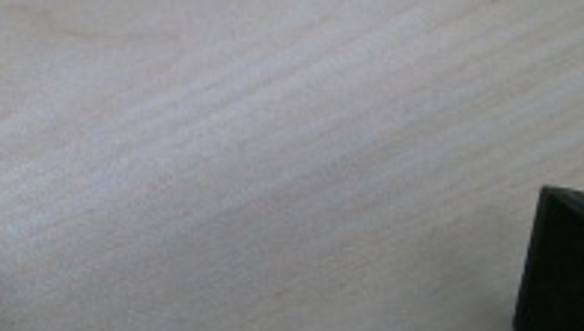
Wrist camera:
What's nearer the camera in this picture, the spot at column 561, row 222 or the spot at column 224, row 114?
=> The spot at column 561, row 222.
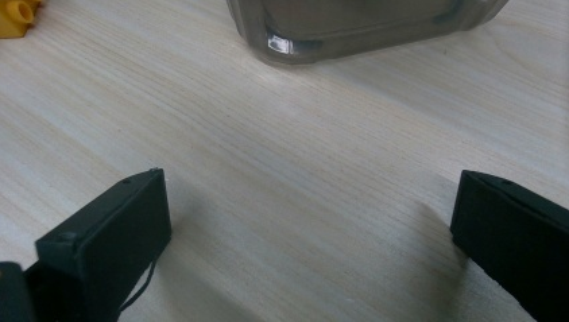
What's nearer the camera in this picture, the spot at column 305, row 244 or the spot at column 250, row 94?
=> The spot at column 305, row 244.
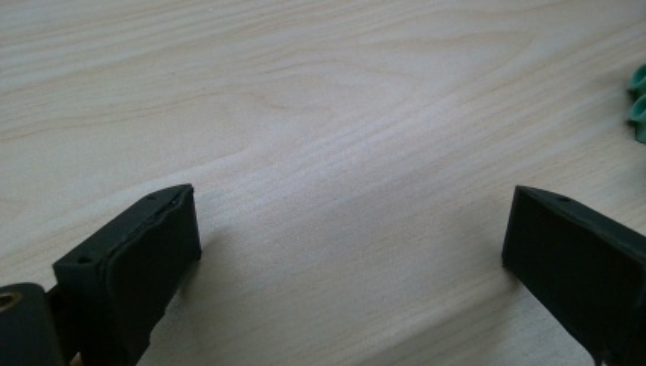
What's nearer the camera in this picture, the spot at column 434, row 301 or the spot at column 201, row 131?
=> The spot at column 434, row 301.
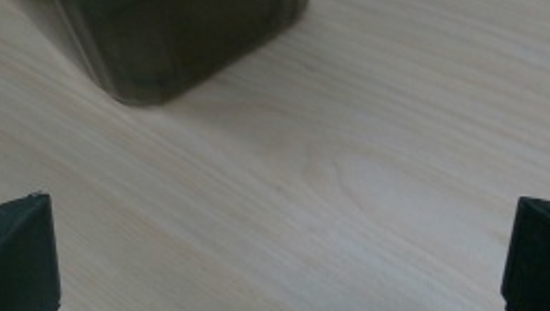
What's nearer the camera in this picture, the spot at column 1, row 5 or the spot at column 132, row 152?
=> The spot at column 132, row 152.
